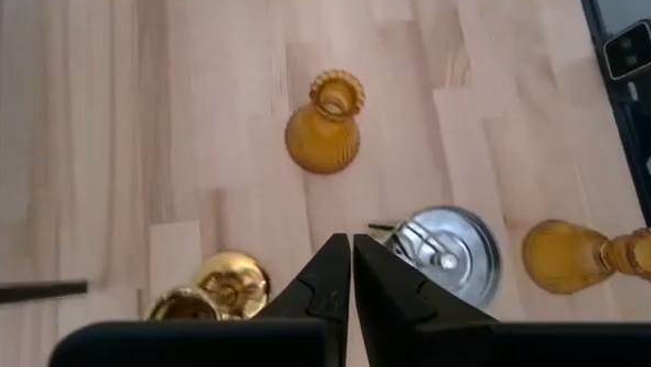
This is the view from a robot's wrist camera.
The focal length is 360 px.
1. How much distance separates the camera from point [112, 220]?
roughly 29.7 cm
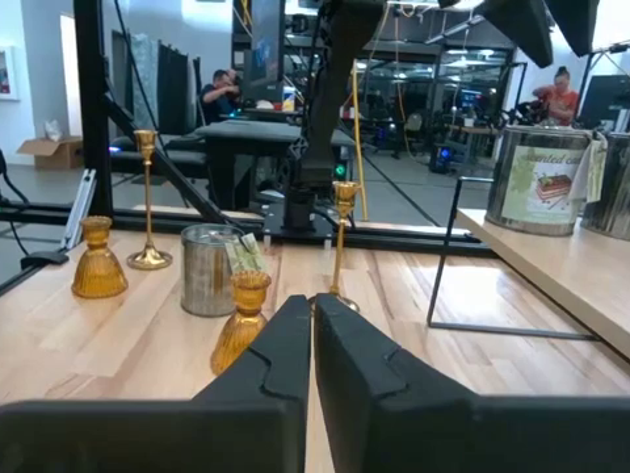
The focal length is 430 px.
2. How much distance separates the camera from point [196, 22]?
roughly 517.1 cm
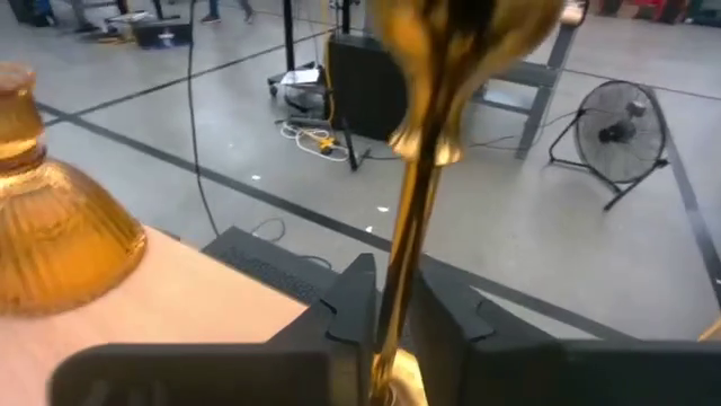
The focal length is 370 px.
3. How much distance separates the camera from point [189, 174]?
roughly 200.1 cm
